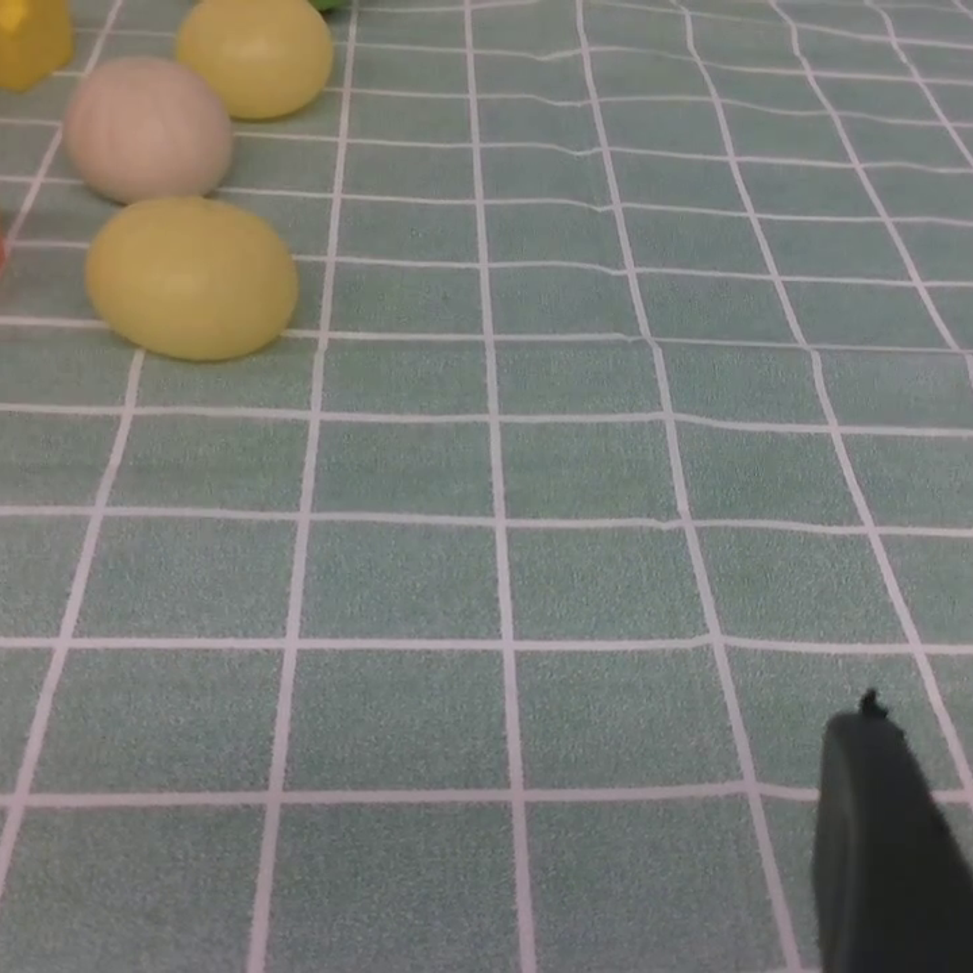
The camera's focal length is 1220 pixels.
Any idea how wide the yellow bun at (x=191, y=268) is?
5.6 cm

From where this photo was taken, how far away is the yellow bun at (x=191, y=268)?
32.4 cm

